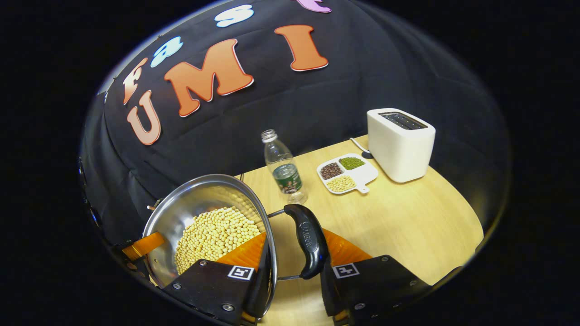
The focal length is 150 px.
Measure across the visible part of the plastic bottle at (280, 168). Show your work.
True size: about 5.9 cm
Edge pixels: (271, 173), (293, 162)
Size in the image = sqrt((293 - 271)^2 + (173 - 162)^2) = 25 px
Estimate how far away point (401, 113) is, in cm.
33.4
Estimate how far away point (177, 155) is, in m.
0.596
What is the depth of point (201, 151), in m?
0.611
